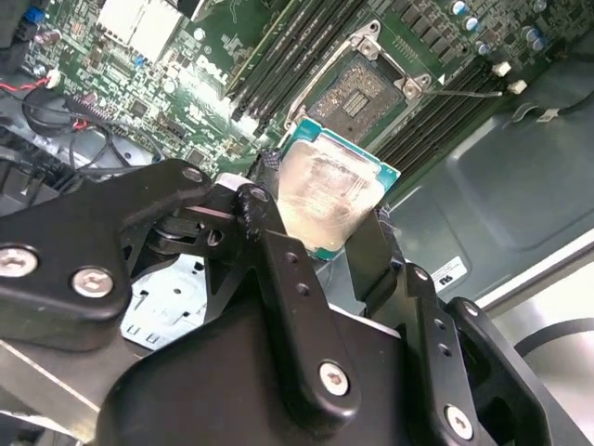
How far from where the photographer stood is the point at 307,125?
5.26 inches

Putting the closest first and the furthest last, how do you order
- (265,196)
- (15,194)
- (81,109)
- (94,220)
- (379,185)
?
(94,220), (265,196), (379,185), (15,194), (81,109)

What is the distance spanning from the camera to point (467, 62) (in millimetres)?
270

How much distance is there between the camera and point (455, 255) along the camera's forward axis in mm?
249

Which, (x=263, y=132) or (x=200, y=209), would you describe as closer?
(x=200, y=209)

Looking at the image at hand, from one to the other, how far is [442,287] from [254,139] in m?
0.184

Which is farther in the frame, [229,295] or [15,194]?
[15,194]

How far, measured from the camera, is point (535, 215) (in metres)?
0.218

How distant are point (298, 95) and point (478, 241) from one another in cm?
16.7

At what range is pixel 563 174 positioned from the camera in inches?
8.57

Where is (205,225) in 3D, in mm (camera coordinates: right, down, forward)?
(-25, 1, 104)

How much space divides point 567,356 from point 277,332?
1.181ft

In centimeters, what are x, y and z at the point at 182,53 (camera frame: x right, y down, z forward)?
(-8.3, -12.4, 27.0)

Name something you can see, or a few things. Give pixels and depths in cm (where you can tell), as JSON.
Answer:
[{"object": "cpu", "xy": [331, 197], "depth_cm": 14.5}, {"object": "thin wire lever", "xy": [463, 93]}]

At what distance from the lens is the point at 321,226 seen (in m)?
0.152

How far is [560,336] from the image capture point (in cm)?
32.4

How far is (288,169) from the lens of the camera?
0.139 metres

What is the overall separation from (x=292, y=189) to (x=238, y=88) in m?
0.167
